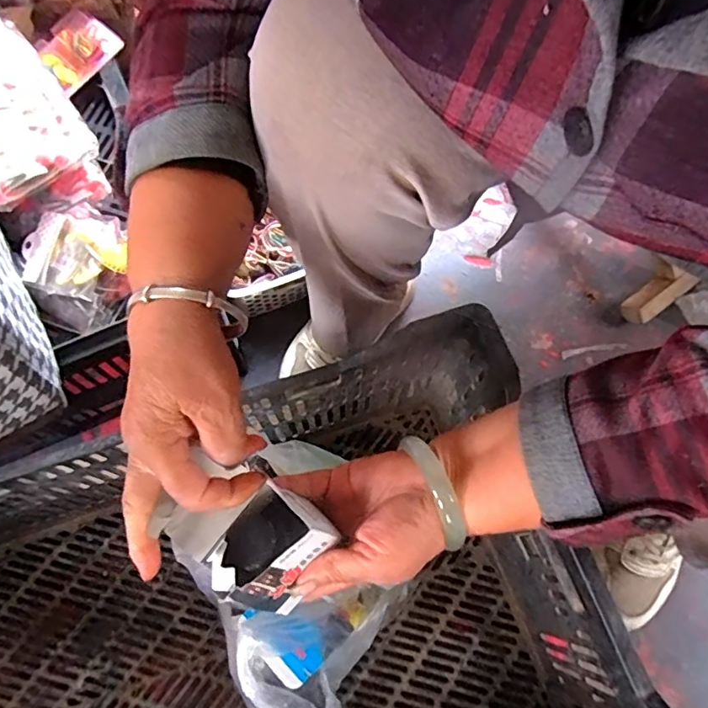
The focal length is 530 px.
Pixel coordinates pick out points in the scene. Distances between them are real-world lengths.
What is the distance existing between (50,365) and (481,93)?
38.4 centimetres

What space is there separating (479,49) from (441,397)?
41.4 centimetres

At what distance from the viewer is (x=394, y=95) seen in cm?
23.7

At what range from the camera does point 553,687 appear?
0.534m

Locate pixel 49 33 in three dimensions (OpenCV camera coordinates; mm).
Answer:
(-341, -357, 594)

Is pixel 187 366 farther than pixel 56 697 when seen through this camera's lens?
No

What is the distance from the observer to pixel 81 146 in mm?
473

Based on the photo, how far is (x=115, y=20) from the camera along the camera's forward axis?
0.606m

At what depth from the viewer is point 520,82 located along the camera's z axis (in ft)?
0.662

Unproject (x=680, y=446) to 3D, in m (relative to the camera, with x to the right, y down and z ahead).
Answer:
(0.159, 0.046, 0.260)

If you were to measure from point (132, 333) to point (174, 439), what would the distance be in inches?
2.30

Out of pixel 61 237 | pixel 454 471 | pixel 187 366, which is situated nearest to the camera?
pixel 187 366

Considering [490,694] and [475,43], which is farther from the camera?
[490,694]

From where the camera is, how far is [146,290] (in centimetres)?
26.9

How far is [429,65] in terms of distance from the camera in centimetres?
20.4

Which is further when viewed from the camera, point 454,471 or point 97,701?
point 97,701

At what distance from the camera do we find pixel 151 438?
26.0 centimetres

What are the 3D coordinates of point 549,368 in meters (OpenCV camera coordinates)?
(0.247, 0.019, 0.675)

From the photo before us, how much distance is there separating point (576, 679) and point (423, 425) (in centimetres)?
28.4

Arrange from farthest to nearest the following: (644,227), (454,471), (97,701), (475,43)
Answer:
(97,701) > (454,471) > (644,227) > (475,43)

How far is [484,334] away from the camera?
1.391 feet

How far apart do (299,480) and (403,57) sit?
0.828ft

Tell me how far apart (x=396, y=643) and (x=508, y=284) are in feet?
1.512
